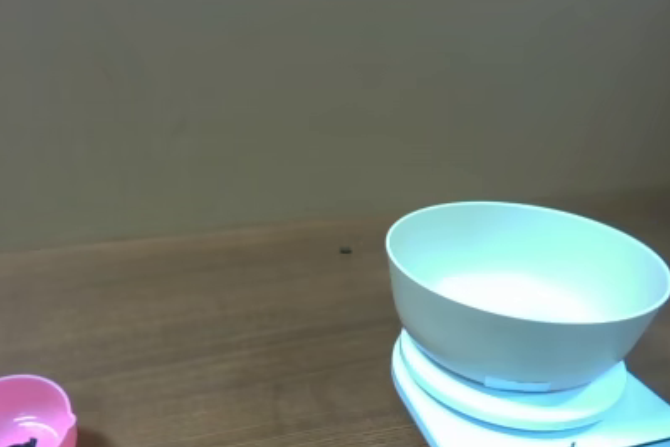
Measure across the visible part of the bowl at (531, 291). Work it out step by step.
Physical size ~ 13.9 cm
Edges: (391, 280), (656, 314)
Size in the image = sqrt((656 - 391)**2 + (314 - 280)**2) = 267 px
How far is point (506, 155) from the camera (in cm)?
67.1
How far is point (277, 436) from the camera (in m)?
0.343
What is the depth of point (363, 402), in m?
0.372
